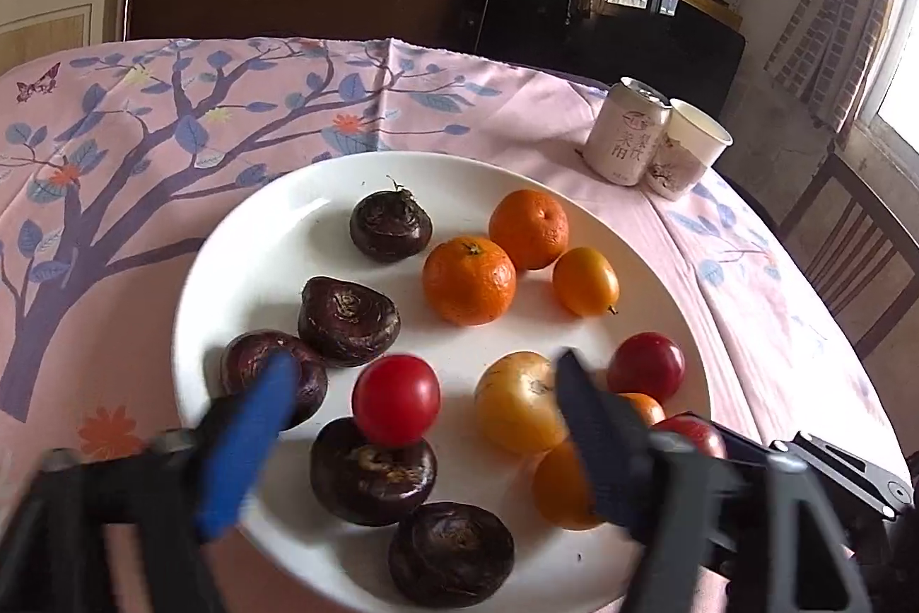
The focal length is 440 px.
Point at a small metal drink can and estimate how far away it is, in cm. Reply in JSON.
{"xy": [628, 129], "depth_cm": 33.8}
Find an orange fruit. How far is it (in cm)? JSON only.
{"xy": [467, 273], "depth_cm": 19.3}
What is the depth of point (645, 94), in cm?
33.8
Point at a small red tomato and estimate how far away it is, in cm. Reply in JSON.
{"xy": [396, 394], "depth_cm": 11.9}
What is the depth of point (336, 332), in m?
0.169
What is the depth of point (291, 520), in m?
0.123
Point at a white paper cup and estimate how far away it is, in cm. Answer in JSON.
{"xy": [691, 145], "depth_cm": 33.4}
